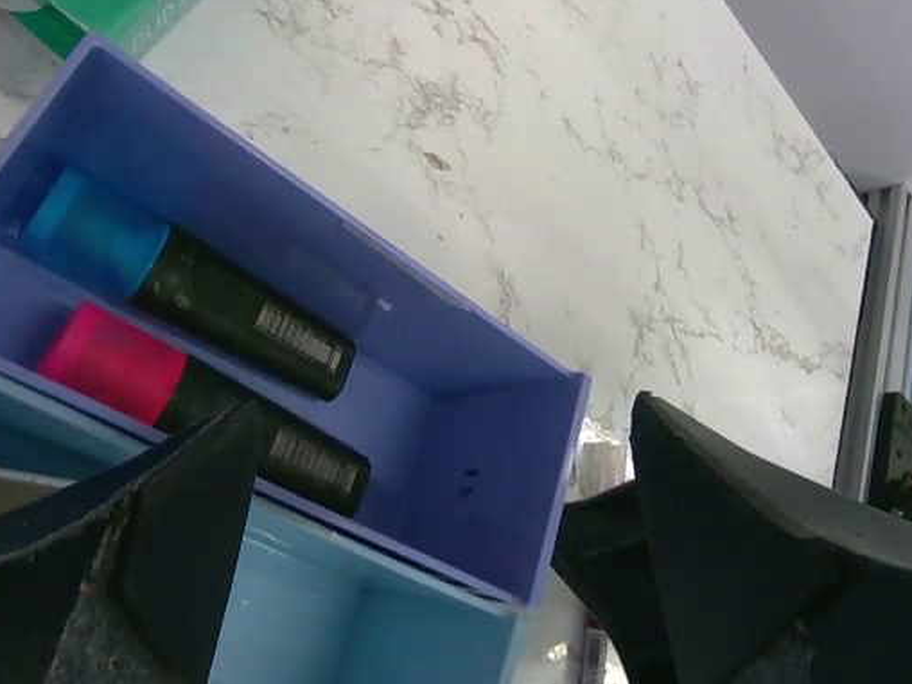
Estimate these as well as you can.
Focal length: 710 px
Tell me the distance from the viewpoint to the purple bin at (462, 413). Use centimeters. 26.1 cm
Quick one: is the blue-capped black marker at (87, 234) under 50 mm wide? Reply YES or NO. YES
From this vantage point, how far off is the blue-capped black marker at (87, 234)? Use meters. 0.194 m
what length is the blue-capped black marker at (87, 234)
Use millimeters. 103 mm
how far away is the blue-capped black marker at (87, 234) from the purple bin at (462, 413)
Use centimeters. 13.8 cm
